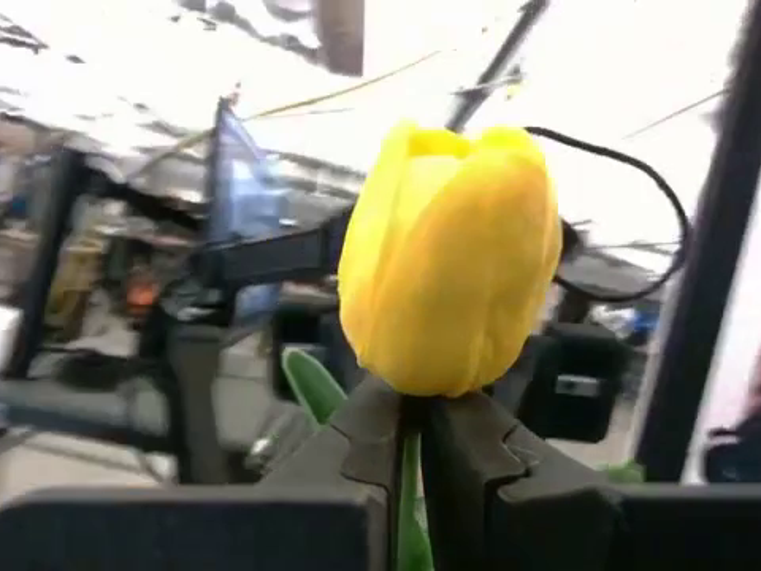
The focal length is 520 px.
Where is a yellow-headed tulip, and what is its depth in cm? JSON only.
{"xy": [452, 238], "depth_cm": 8.1}
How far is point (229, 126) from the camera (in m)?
0.837
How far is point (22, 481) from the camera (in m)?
2.472
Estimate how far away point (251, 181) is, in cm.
98.4
